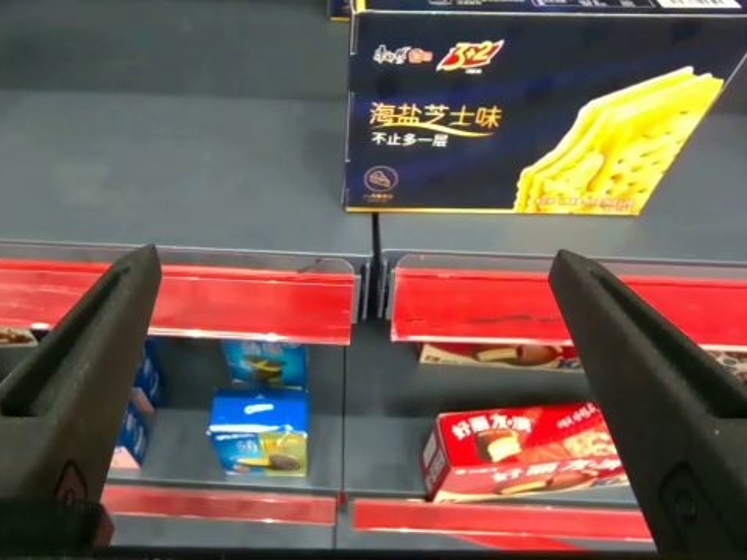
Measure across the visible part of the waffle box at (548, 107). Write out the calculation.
Actual size ≈ 15.5 cm
Endpoints: (349, 107), (710, 107)
Apparent size = 710 - 349 = 361 px
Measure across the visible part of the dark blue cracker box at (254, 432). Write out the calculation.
Actual size ≈ 9.6 cm
Endpoints: (209, 432), (307, 432)
Apparent size = 307 - 209 = 98 px
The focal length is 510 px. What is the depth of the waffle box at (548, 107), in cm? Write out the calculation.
Depth = focal length · actual size / apparent size = 510 · 15.5 / 361 = 21.9 cm
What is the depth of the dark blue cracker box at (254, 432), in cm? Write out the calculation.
Depth = focal length · actual size / apparent size = 510 · 9.6 / 98 = 50.0 cm
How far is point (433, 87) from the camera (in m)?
0.21
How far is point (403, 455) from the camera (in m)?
0.59
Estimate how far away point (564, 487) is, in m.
0.54
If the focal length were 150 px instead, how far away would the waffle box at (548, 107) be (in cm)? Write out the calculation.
Depth = focal length · actual size / apparent size = 150 · 15.5 / 361 = 6.4 cm
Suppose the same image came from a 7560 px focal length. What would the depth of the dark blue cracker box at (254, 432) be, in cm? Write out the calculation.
Depth = focal length · actual size / apparent size = 7560 · 9.6 / 98 = 740.6 cm
